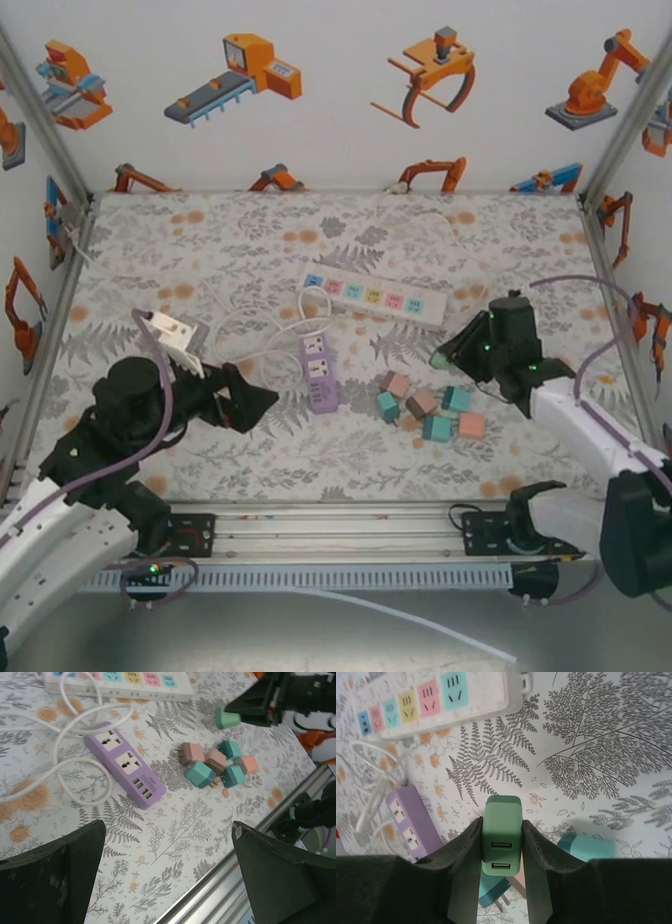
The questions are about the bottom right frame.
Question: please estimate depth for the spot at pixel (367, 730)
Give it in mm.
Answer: 322

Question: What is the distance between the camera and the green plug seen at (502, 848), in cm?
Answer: 13.1

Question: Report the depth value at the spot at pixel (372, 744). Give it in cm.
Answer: 35.9

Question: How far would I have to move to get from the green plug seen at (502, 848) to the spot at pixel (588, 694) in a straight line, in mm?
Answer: 137

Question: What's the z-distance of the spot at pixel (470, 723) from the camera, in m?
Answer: 0.240

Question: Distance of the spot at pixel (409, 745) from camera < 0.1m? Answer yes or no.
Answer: no

